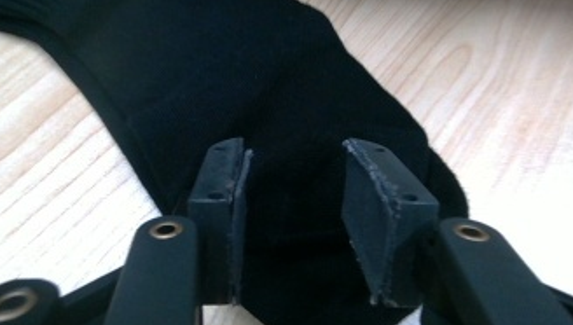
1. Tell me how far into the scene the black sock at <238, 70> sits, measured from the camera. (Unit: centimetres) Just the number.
14.2
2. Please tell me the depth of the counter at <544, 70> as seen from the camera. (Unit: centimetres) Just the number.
15.5
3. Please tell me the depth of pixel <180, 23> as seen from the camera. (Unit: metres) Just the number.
0.157
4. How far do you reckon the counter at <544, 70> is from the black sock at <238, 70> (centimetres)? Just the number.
12.1
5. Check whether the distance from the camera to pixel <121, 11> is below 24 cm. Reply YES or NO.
YES
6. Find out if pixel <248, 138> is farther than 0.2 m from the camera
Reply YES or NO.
NO
